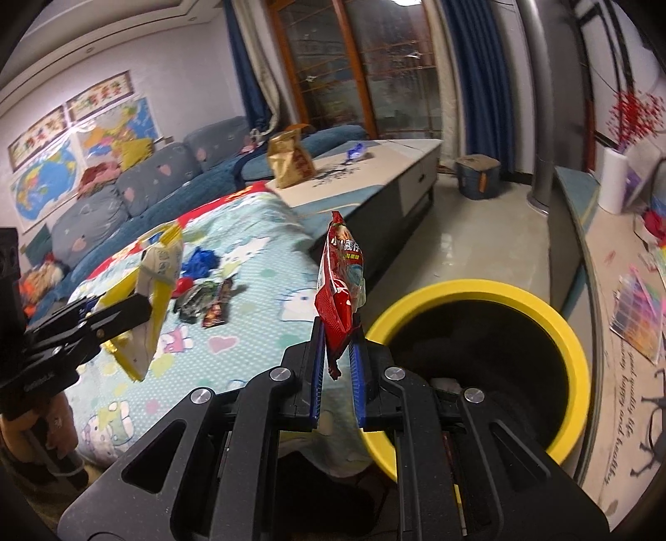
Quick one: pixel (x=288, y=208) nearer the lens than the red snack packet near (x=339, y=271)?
No
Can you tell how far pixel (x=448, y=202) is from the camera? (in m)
1.532 m, roughly.
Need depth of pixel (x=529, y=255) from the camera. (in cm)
It's roughly 97.8 cm from the lens.
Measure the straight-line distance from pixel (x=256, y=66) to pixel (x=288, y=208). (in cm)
Best guess: 257.4 cm.
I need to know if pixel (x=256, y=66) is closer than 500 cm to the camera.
Yes
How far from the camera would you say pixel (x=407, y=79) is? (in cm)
Maybe 178.5 cm.
